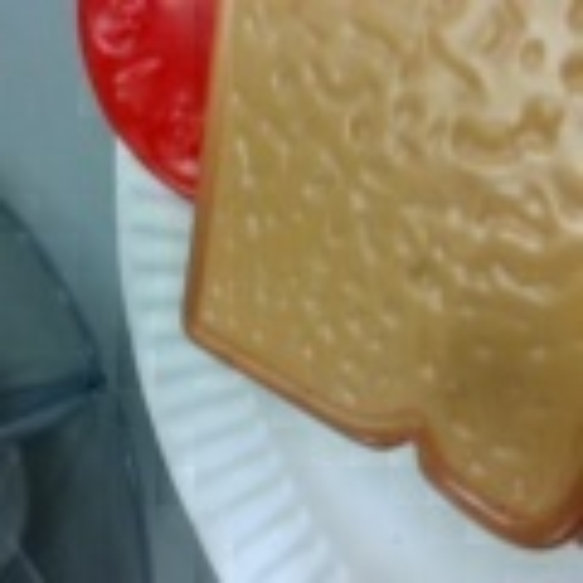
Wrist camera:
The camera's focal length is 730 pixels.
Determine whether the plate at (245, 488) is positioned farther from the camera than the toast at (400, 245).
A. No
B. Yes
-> B.
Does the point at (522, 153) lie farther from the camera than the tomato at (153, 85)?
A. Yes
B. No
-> B.
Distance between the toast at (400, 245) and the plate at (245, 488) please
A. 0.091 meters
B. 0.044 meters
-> A.
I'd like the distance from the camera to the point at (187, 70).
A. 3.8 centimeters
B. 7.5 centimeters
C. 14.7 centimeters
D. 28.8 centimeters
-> C.
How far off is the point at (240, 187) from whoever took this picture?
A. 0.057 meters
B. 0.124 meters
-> B.
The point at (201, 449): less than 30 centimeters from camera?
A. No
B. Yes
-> B.
